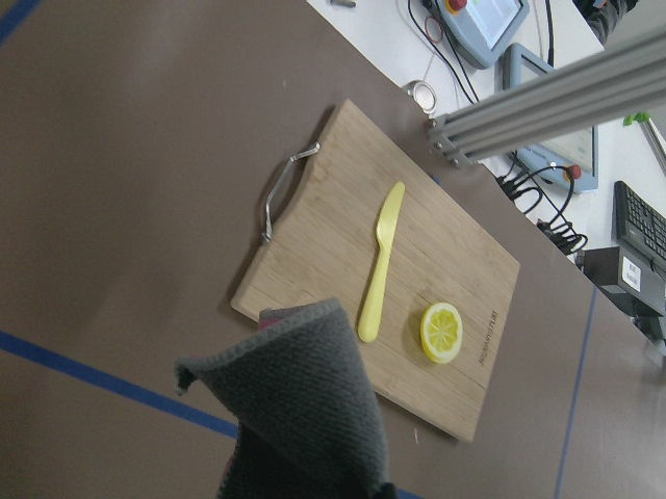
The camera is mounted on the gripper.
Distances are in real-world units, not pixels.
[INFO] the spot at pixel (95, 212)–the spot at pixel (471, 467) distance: 19 inches
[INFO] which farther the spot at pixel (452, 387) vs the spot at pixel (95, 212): the spot at pixel (452, 387)
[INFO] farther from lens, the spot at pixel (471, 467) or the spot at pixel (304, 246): the spot at pixel (471, 467)
